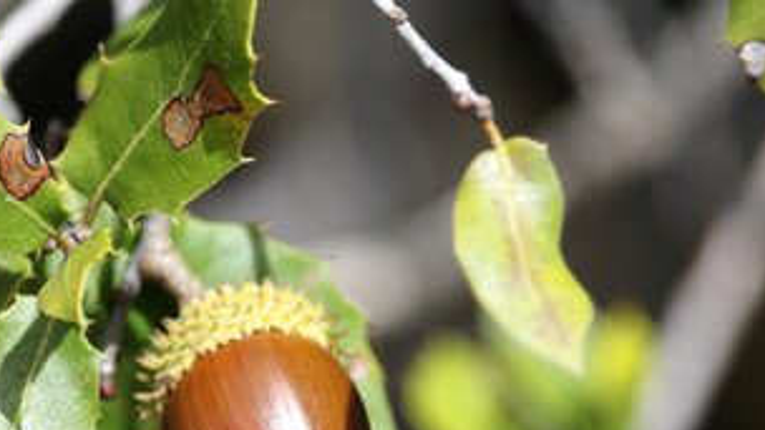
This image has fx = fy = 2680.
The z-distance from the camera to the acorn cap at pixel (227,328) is 24.1 centimetres.
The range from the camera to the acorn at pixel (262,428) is 23.1 centimetres.
